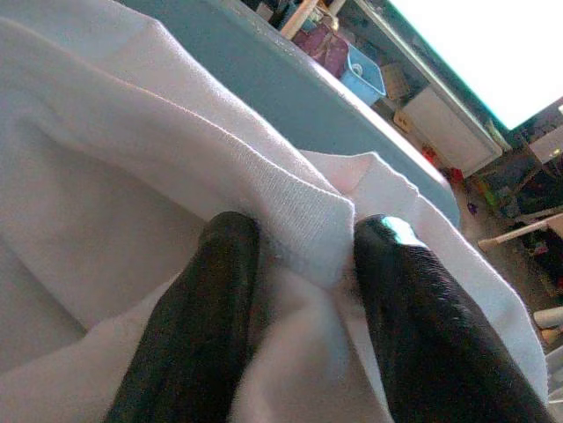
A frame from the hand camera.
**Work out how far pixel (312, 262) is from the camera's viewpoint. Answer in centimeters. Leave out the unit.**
8.5

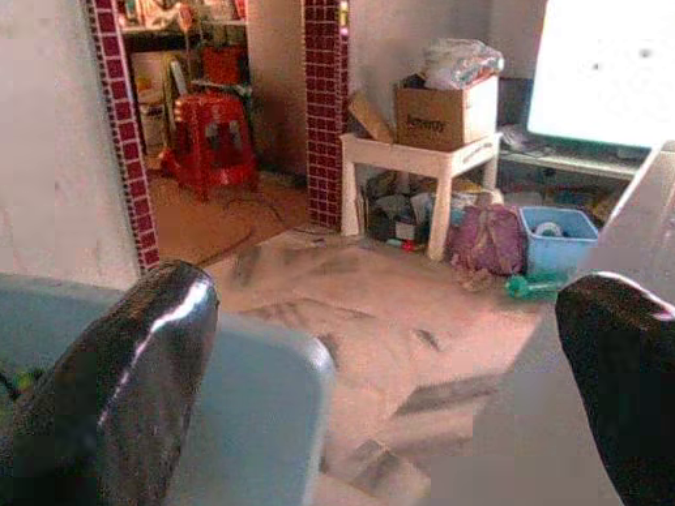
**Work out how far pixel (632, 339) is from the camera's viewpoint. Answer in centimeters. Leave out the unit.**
7.5

